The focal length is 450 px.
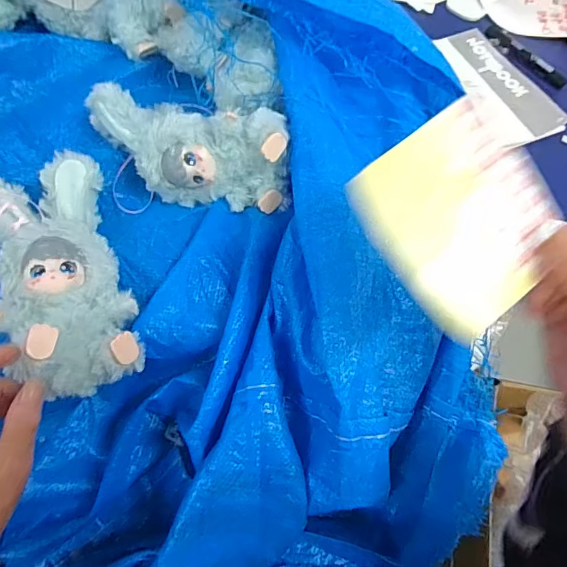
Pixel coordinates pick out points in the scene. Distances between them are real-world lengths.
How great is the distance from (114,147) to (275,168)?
179mm

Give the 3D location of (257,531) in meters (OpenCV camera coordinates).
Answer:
(-0.022, 0.203, 0.373)

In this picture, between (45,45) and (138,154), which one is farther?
(45,45)

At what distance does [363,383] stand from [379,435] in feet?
0.141

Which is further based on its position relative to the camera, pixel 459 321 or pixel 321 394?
pixel 321 394

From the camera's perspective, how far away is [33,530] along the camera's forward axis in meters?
0.451

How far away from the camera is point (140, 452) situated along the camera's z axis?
42.8 cm

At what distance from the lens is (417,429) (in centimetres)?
44.7

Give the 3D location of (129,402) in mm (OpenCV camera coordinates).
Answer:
(-148, 114, 437)

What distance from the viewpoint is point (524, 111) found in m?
0.581

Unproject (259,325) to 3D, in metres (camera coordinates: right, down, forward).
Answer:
(-0.021, 0.037, 0.405)

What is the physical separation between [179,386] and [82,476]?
0.444 feet

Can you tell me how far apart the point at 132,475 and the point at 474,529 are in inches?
12.60

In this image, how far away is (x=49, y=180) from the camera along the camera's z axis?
17.36 inches

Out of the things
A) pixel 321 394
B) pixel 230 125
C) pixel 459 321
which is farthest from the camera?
pixel 230 125

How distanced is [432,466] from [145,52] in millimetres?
564

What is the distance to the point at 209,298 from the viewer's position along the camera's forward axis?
42.5cm

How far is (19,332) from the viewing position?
1.097ft

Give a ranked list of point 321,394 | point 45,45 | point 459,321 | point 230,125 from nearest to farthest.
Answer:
point 459,321 < point 321,394 < point 230,125 < point 45,45

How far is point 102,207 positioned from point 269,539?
0.349 meters

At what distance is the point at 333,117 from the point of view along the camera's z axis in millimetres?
435

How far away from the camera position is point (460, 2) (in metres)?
0.679
